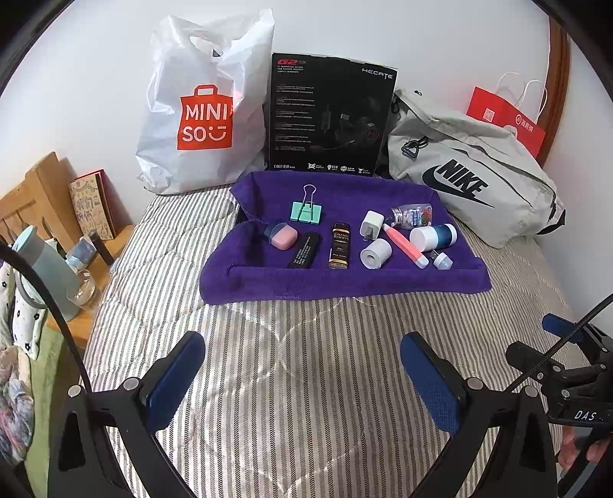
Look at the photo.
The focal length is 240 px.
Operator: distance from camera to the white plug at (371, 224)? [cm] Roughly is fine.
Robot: 31 cm
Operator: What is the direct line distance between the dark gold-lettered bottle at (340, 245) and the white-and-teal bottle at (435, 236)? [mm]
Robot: 140 mm
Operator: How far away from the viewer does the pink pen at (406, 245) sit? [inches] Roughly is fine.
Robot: 12 in
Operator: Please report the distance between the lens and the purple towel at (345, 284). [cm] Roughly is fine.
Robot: 25 cm
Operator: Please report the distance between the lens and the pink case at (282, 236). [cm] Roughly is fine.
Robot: 29 cm
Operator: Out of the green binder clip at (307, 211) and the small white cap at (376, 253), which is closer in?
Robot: The small white cap
